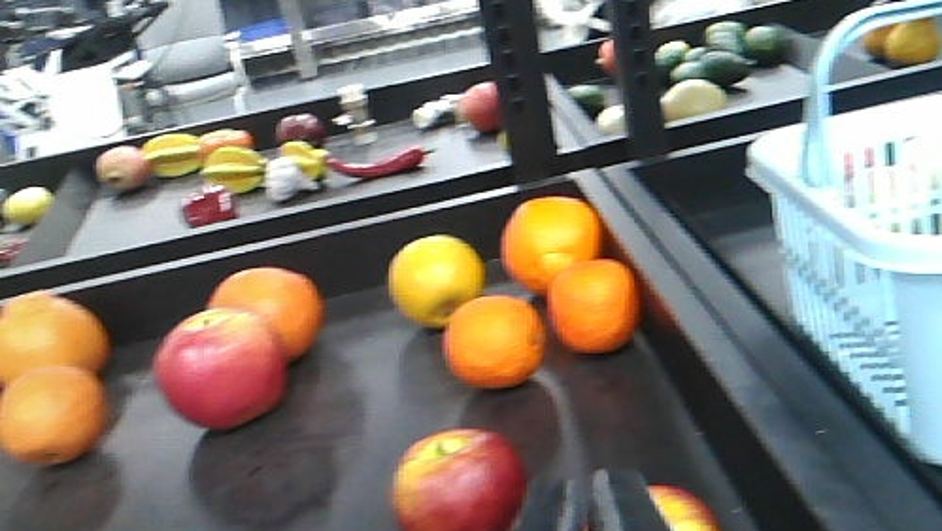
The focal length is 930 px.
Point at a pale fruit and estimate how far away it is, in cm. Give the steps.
Location: (438, 273)
Endpoints: (399, 309), (469, 245)
Span in pixels = √((469 - 399)² + (309 - 245)²) = 95 px
Real span ≈ 8.6 cm
Distance from the camera = focal length · real span / span in pixels = 930 · 8.6 / 95 = 84.2 cm
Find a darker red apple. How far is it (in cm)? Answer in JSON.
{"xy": [459, 480], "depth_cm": 49.8}
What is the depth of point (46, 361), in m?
0.846
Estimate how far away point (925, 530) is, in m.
0.406
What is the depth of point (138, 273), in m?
0.959
